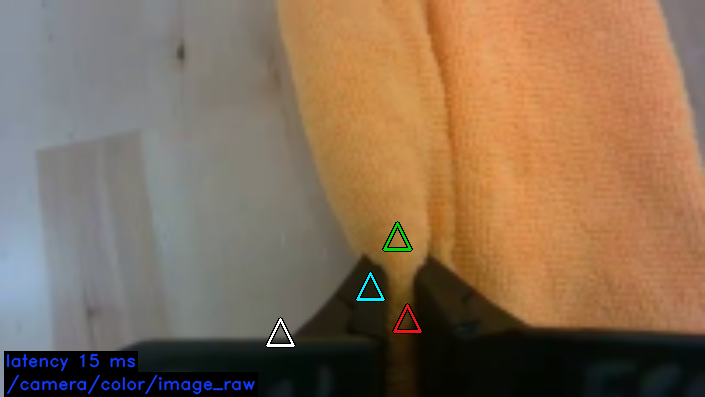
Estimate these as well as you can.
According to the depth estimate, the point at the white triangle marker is 11.2 centimeters from the camera.
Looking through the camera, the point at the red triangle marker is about 8.3 centimeters away.
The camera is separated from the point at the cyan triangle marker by 7.8 centimeters.
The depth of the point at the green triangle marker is 9.2 centimeters.
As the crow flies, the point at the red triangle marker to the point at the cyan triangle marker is 1.3 centimeters.
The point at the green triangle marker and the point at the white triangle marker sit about 5.1 centimeters from each other.
